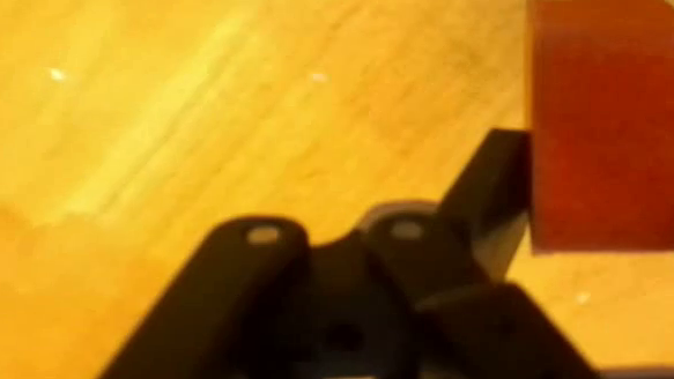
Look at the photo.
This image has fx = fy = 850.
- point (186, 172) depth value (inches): 12.3
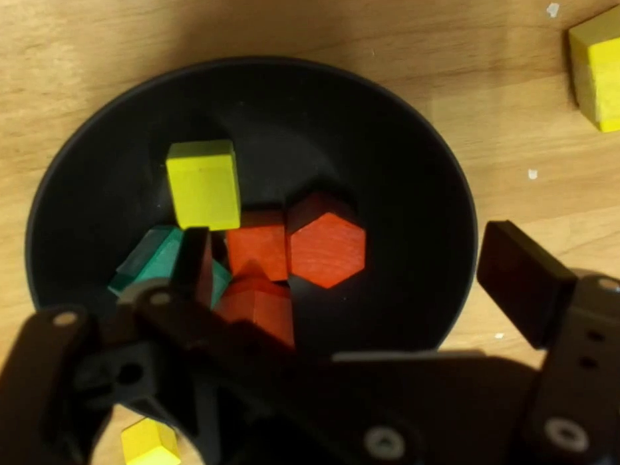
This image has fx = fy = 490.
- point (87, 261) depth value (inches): 8.0
